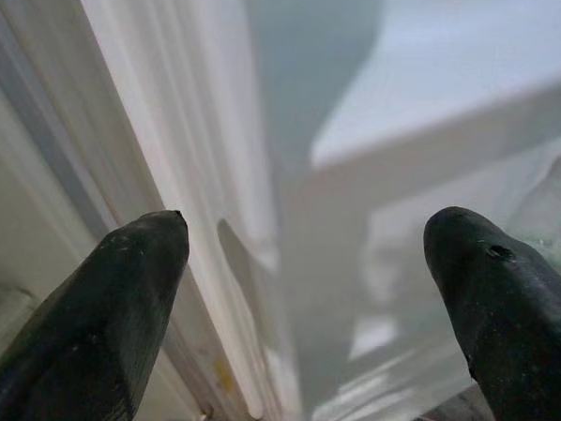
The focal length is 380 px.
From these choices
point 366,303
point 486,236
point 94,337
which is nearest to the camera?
point 94,337

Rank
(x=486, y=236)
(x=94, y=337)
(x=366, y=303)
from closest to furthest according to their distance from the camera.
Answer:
(x=94, y=337)
(x=486, y=236)
(x=366, y=303)

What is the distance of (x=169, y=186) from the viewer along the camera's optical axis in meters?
0.18

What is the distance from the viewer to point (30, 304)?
0.26 meters

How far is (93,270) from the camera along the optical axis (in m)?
0.07

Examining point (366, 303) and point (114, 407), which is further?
point (366, 303)

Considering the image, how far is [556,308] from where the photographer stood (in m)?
0.06

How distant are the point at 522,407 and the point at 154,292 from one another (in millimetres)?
71

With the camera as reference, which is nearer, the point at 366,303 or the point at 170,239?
the point at 170,239

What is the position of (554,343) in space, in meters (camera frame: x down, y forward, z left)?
(0.020, 0.058, -0.042)

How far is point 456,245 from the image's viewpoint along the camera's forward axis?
8.4 cm

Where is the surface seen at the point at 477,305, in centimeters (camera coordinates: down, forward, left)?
(1.9, 7.5, -3.9)

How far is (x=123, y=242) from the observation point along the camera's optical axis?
0.08 metres

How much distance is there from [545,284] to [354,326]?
31.6 centimetres

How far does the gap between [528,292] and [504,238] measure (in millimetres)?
19

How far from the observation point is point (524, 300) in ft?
0.21

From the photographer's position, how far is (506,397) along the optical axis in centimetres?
6.7

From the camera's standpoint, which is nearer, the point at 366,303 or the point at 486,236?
the point at 486,236

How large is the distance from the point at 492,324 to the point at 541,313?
12 mm

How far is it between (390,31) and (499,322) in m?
0.13

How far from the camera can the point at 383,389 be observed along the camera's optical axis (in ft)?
1.17

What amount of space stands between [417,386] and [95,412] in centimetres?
37.2

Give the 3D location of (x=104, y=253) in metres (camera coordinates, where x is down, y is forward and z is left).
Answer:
(0.008, 0.075, 0.035)
